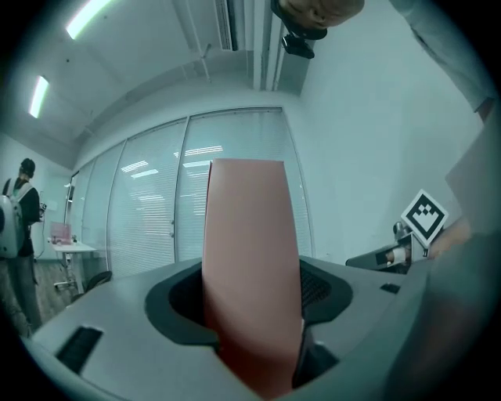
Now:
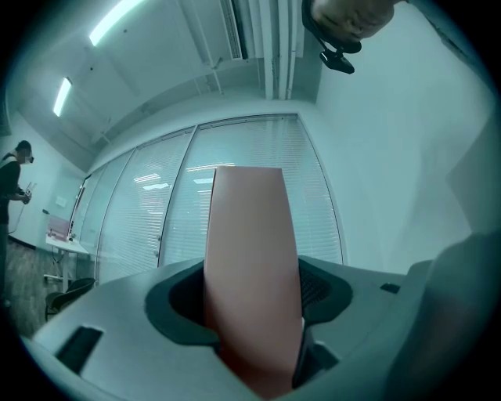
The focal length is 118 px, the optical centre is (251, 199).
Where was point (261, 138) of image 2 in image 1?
[249, 131]
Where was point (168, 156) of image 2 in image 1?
[164, 148]
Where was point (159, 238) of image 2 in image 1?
[171, 221]
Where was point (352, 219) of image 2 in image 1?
[318, 200]
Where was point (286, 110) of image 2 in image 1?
[272, 103]
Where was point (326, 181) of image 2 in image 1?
[300, 170]
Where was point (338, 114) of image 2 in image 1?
[317, 112]
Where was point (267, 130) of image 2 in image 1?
[254, 123]
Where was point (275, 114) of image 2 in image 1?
[262, 107]
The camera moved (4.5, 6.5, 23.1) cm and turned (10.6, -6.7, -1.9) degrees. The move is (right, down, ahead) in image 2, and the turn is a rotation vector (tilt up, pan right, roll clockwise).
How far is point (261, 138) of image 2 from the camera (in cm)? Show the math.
In image 1: (249, 131)
Lens distortion: too large to triangulate
Depth ≈ 93.0 cm
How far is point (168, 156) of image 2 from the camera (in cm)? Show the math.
In image 1: (164, 148)
Lens distortion: too large to triangulate
Depth ≈ 100.0 cm
